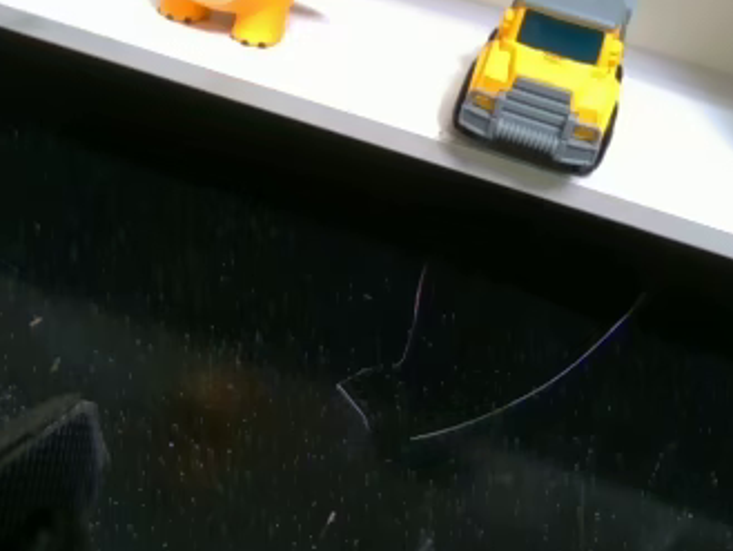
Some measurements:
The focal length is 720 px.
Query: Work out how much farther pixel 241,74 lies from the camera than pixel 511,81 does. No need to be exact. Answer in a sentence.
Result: From the camera, pixel 241,74 is more distant than pixel 511,81 by 46 mm.
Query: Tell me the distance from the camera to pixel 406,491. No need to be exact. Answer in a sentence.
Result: The camera is separated from pixel 406,491 by 274 mm.
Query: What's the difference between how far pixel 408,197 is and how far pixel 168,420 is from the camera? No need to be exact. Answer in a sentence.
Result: The front-to-back separation from pixel 168,420 back to pixel 408,197 is 148 mm.
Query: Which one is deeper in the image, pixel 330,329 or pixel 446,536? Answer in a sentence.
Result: Of pixel 446,536 and pixel 330,329, the more distant from the viewpoint is pixel 330,329.
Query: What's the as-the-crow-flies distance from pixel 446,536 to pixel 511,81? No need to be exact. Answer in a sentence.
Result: The distance from pixel 446,536 to pixel 511,81 is 167 mm.
